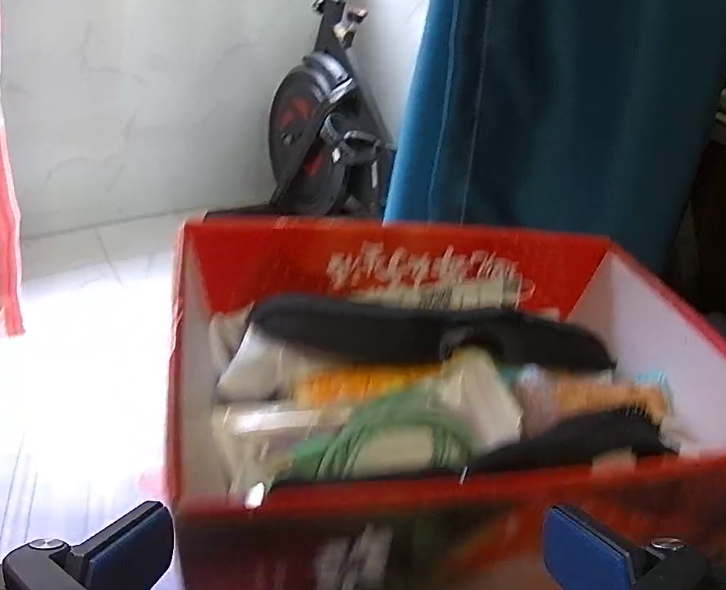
### Find a teal curtain and give the pixel.
(571, 16)

### Point to the exercise bike, then give the depth in cm.
(324, 124), 153.6 cm

### Which is closer to the camera if you compare pixel (239, 2) and pixel (369, 583)?
pixel (369, 583)

